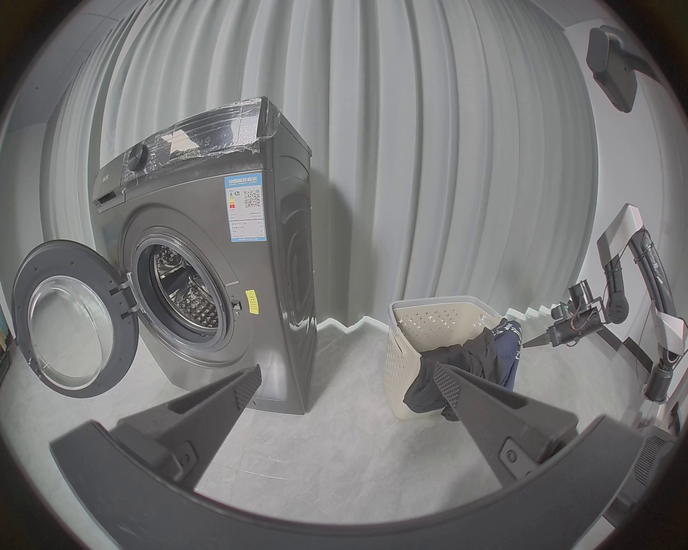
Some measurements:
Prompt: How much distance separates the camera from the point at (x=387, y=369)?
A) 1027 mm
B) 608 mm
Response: B

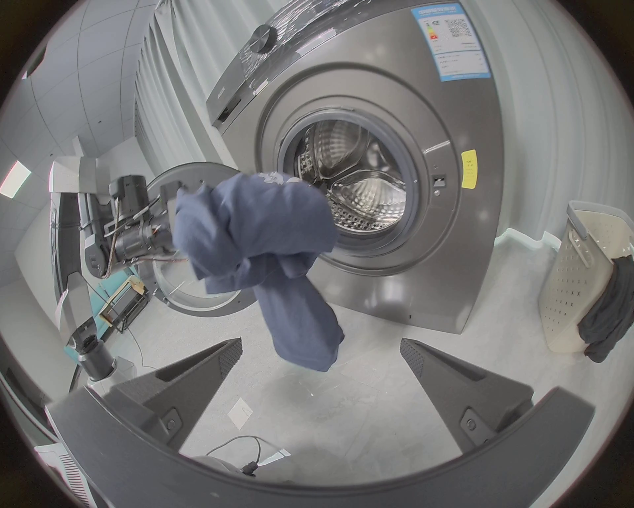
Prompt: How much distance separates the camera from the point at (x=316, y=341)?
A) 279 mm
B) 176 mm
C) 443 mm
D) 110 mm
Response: A

